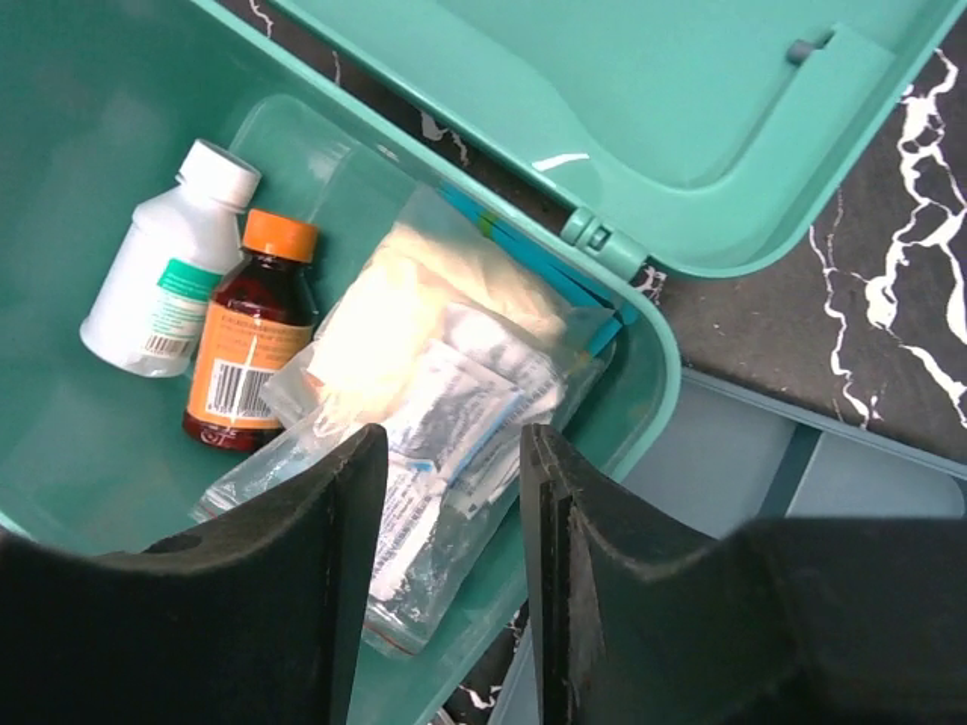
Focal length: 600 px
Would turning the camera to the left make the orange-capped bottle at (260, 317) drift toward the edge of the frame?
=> No
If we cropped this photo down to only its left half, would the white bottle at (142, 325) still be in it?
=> Yes
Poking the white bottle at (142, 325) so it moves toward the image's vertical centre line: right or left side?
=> Left
